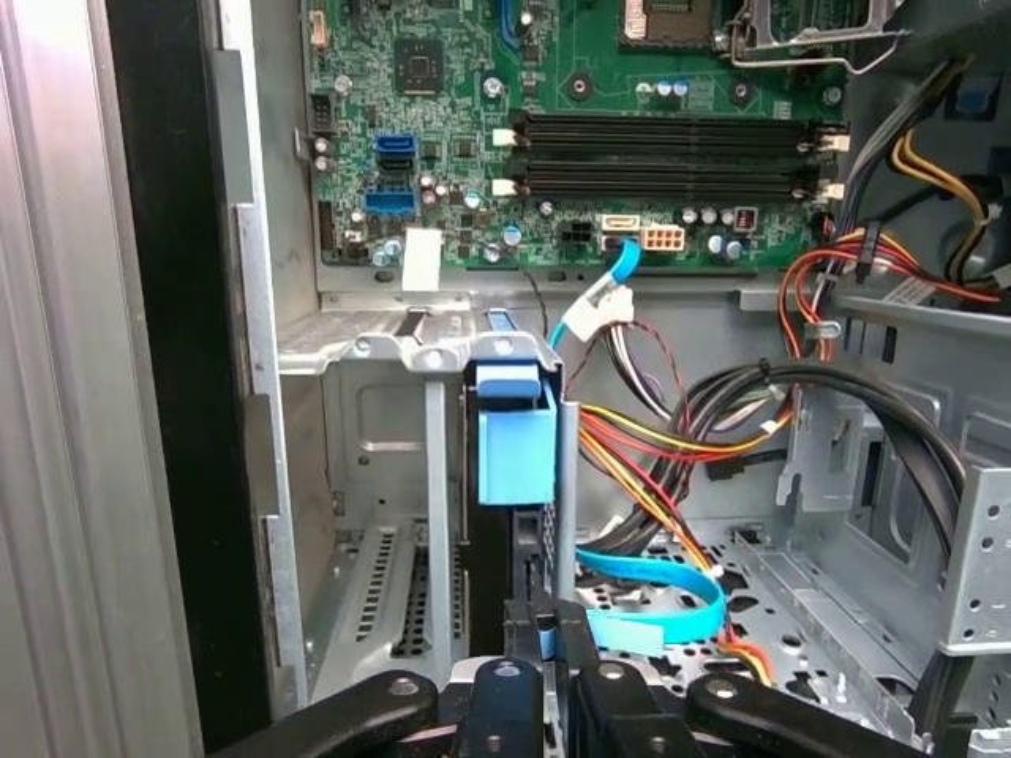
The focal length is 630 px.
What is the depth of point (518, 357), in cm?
16.2
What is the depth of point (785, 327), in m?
0.298
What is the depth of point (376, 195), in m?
0.280
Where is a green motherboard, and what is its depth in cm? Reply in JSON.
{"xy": [539, 130], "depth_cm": 27.6}
